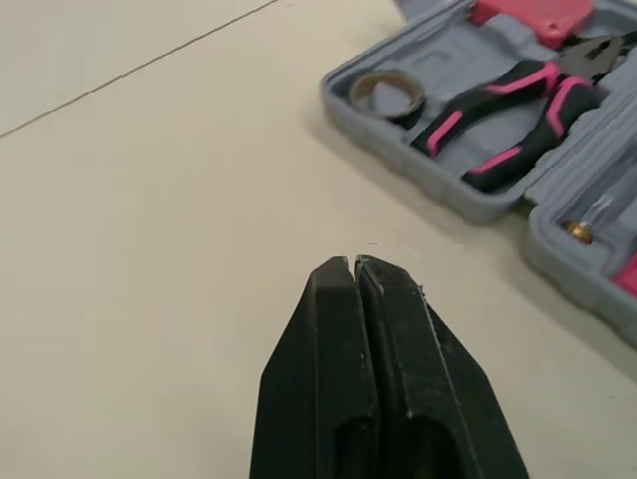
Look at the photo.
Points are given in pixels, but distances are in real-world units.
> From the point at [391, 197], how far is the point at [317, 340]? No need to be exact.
16 cm
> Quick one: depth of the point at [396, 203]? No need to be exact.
22 cm
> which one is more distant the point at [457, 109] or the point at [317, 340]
The point at [457, 109]
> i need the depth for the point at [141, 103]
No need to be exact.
26 cm
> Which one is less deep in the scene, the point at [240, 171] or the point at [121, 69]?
The point at [240, 171]
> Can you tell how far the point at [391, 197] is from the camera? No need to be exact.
22 cm
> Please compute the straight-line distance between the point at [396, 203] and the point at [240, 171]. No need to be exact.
8 cm
